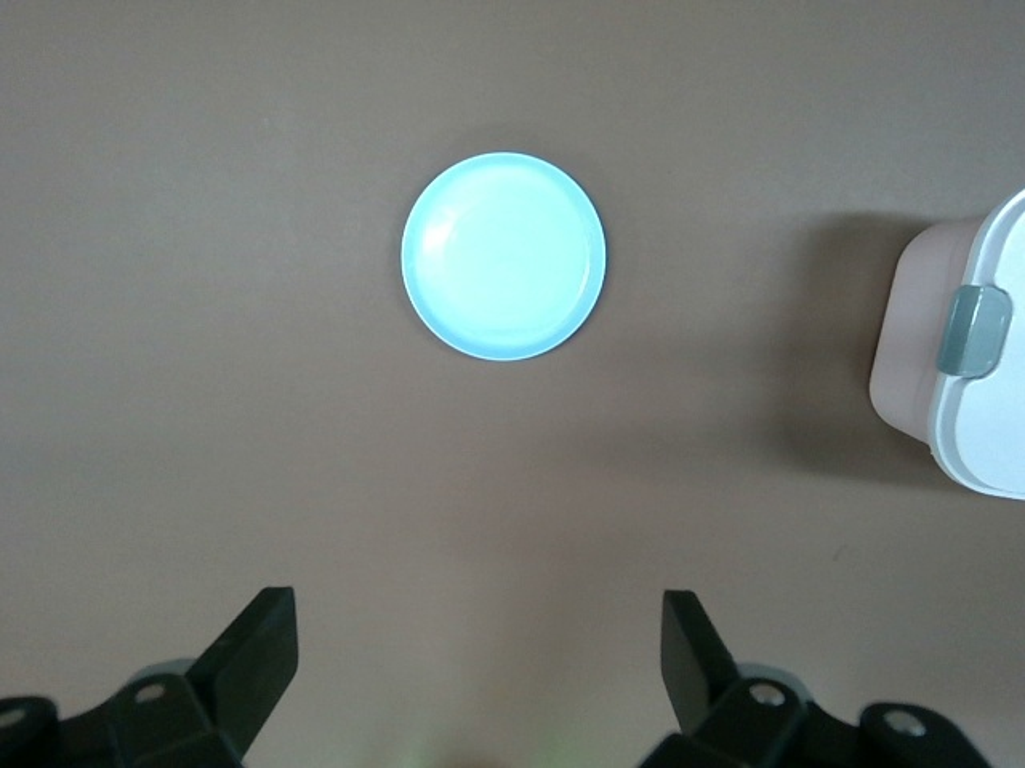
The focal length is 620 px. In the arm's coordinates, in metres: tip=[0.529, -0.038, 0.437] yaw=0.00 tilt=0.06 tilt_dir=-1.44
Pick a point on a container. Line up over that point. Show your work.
Container: pixel (969, 367)
Spot straight below the gripper: (503, 387)
Offset right in the picture ~ 0.339 m
Offset up in the picture ~ 0.029 m
Picture right, in the arm's axes = (cos(yaw), sin(yaw)) = (cos(0.00), sin(0.00)) = (1.000, 0.000)
Picture up, in the arm's axes = (-sin(yaw), cos(yaw)) = (0.000, 1.000)
Move = offset right * picture right + offset up * picture up = 0.339 * (1.000, 0.000) + 0.029 * (0.000, 1.000) = (0.339, 0.029) m
Target = tip + move = (0.529, -0.038) + (0.339, 0.029) = (0.868, -0.009) m
Length of the move = sqrt(0.339**2 + 0.029**2) = 0.340 m
Lined up to begin with (within 0.02 m)? 0.340 >= 0.02, so no
